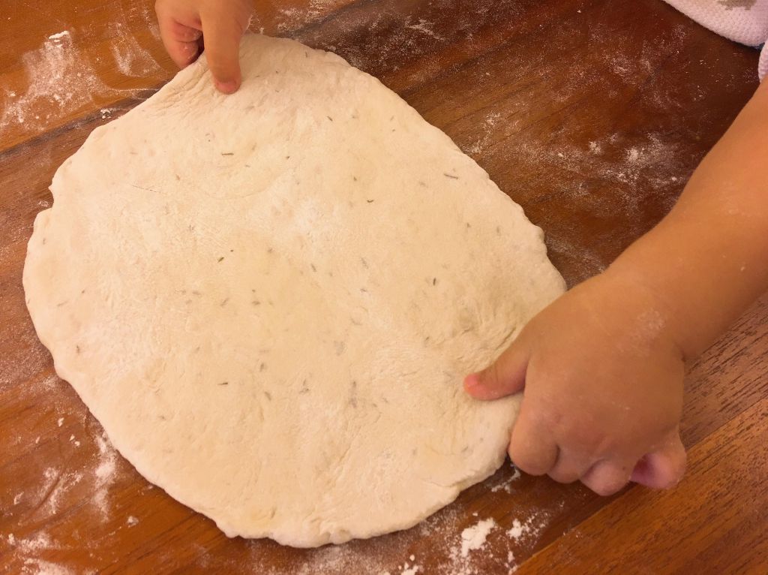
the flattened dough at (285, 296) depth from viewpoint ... 13.4 inches
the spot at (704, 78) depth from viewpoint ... 17.0 inches
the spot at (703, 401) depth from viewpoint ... 13.8 inches
